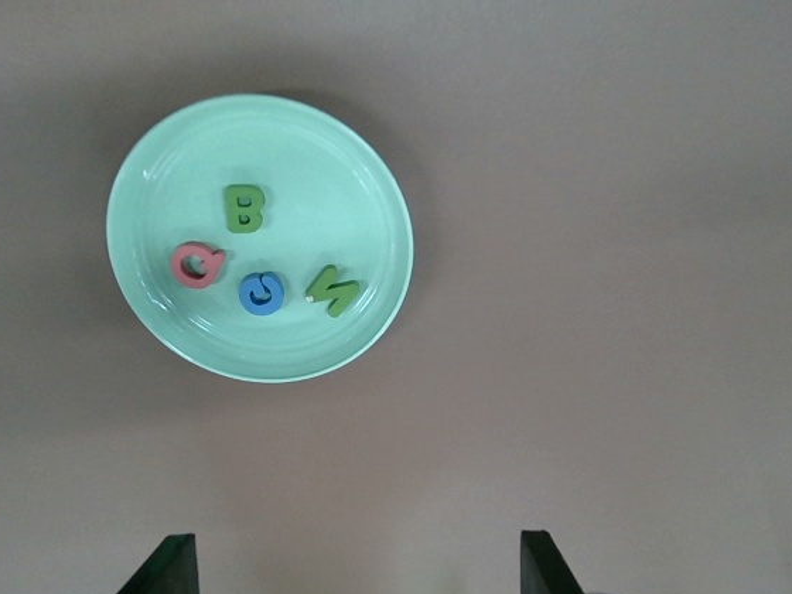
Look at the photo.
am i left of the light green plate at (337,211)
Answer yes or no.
No
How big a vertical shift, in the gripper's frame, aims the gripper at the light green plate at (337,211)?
Up 12.3 cm
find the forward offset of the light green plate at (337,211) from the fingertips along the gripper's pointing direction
22.4 cm
